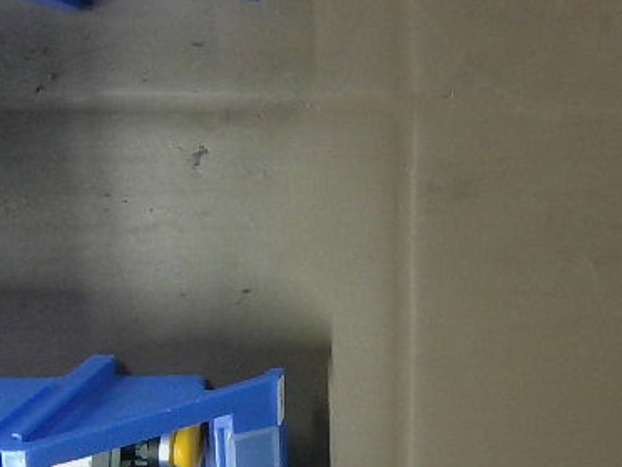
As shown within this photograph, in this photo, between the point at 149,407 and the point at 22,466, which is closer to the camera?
the point at 22,466

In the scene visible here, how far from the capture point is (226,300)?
459 millimetres

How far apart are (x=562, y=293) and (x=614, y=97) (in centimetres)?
11.6

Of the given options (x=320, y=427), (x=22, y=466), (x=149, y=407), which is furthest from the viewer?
(x=320, y=427)

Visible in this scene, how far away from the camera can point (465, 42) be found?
1.388 feet

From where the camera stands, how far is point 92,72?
0.447 metres

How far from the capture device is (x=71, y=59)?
447 mm

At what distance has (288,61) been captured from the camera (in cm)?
43.5

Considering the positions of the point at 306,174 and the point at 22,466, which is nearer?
the point at 22,466

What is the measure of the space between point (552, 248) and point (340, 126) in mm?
141

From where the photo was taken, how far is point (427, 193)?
17.24 inches

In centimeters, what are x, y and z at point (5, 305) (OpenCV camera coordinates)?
(-17.6, 4.2, 47.3)

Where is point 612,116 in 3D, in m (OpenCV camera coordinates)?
(0.170, -0.066, 0.420)

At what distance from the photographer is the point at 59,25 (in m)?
0.445

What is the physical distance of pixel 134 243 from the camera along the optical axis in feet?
1.508

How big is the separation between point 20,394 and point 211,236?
0.132 m

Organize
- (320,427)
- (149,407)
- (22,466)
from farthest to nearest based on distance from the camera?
1. (320,427)
2. (149,407)
3. (22,466)

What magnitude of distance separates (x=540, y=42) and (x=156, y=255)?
249 millimetres

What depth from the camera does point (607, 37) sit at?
415 millimetres

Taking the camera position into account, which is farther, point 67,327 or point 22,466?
point 67,327

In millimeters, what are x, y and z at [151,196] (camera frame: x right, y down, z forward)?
(-90, -21, 454)

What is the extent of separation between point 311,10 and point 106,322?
0.705 feet

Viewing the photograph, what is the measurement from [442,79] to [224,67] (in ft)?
0.397
